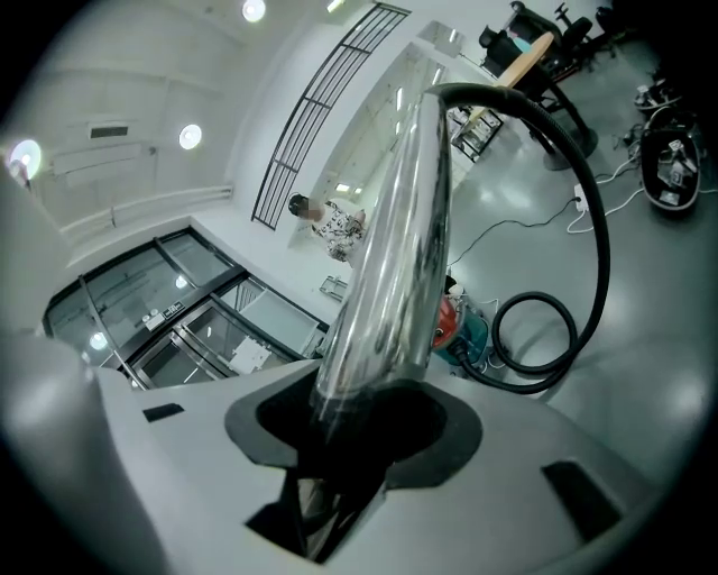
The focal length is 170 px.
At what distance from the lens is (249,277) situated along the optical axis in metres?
3.241

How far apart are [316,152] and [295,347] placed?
3767 mm

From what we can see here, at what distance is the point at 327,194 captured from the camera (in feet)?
13.920

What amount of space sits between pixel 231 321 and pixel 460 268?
3175 millimetres

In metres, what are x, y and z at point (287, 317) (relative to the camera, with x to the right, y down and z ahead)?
(-1.247, 0.681, 3.064)

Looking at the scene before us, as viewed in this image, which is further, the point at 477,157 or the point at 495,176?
the point at 477,157

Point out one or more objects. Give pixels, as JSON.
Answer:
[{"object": "wand", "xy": [393, 259]}]

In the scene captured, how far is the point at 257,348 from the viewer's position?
90.10 inches

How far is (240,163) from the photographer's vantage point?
10.997 feet

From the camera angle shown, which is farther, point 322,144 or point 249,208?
point 249,208

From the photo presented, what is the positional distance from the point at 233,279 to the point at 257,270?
1.620 ft

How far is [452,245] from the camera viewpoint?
6.002 ft

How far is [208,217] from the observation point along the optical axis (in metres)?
3.117

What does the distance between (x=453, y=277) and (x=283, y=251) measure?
3.597 m

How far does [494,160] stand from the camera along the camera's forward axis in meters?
1.780

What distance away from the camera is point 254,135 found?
9.717ft

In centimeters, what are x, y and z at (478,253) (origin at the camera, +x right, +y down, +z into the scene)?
(112.3, -25.3, 131.7)

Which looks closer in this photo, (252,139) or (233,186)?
(252,139)
